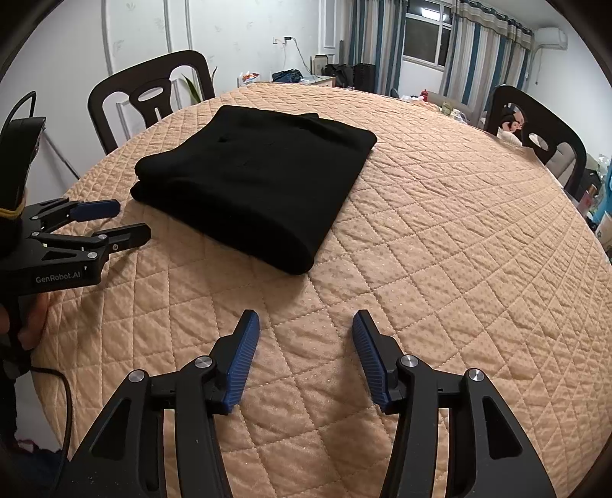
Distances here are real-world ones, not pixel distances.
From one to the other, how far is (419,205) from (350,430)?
182 mm

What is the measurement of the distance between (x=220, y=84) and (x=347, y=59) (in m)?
2.93

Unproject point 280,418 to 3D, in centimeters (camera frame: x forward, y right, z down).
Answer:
(9.1, -1.1, 7.6)

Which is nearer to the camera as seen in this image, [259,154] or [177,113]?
[259,154]

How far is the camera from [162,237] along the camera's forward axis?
16.4 centimetres

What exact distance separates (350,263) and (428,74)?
4339mm

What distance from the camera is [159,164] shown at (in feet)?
0.58

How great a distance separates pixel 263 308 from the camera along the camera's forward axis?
12.9 cm

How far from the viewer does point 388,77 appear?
288.1 centimetres

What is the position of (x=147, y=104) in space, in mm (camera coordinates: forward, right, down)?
(460, -455, -442)

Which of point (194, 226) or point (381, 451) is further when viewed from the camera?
point (194, 226)

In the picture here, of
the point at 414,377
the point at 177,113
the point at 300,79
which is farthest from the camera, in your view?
the point at 300,79

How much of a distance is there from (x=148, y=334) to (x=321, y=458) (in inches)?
4.61

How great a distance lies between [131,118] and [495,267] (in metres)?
1.68

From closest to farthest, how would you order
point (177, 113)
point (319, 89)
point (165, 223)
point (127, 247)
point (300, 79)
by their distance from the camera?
point (127, 247), point (165, 223), point (177, 113), point (319, 89), point (300, 79)

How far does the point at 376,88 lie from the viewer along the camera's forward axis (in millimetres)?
3109

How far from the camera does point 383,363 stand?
0.07m

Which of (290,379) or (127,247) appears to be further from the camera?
(127,247)

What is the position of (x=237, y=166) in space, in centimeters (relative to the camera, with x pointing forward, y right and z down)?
(17.3, -5.4, -7.2)

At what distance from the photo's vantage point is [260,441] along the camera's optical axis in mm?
83

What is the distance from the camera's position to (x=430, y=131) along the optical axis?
13.02 inches

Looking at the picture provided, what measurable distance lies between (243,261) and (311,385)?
0.287 feet

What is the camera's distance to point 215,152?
0.637 feet
